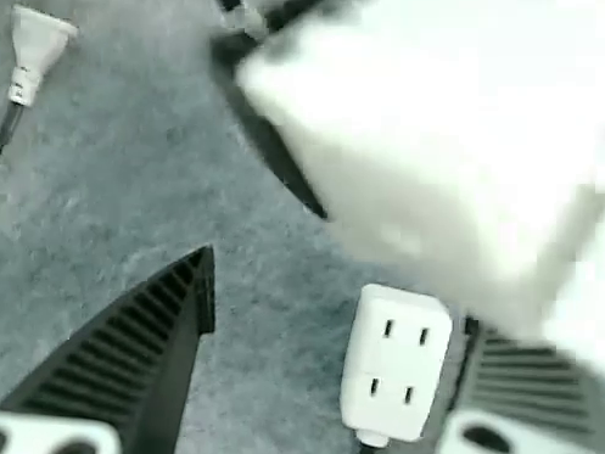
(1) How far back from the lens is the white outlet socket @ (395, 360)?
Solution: ~18.3 cm
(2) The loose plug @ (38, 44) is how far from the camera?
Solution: ~22.1 cm
